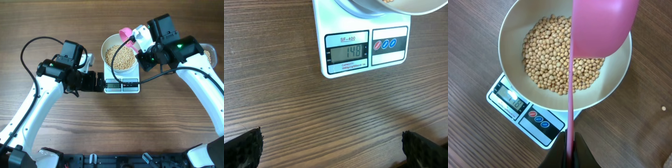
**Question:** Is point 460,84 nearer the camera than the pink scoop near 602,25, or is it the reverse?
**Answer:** the pink scoop near 602,25

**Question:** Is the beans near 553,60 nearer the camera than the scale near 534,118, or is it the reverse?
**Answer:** the beans

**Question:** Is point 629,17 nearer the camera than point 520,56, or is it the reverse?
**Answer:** point 629,17

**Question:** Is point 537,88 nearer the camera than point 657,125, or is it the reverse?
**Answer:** point 537,88

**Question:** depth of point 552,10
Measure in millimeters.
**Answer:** ~237 mm

